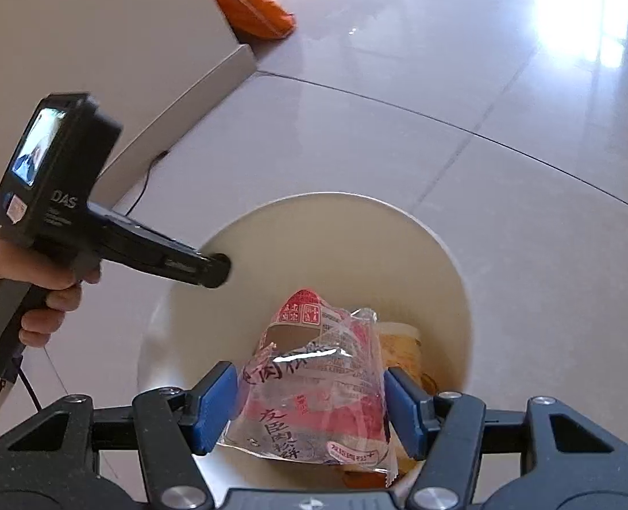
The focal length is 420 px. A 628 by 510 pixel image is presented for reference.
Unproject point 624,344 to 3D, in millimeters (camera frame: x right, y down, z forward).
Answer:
(383, 106, 411)

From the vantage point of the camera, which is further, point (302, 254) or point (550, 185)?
point (550, 185)

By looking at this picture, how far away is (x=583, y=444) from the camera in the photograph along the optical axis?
69 mm

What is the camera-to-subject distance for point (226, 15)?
35.63 inches

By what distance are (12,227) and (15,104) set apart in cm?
63.1

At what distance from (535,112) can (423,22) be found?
412 millimetres

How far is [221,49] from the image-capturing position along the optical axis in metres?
0.883

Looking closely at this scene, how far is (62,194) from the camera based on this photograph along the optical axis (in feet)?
0.680

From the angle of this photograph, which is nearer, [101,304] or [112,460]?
[112,460]

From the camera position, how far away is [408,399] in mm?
103

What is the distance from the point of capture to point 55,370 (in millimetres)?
667

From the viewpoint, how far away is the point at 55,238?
215mm

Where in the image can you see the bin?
[440, 248]

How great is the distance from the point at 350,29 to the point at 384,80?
267mm

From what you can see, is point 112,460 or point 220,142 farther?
point 220,142

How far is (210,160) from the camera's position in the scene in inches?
32.52

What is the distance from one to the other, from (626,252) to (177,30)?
3.021ft

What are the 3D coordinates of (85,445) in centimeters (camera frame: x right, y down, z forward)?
(-4.3, 3.6, 6.6)
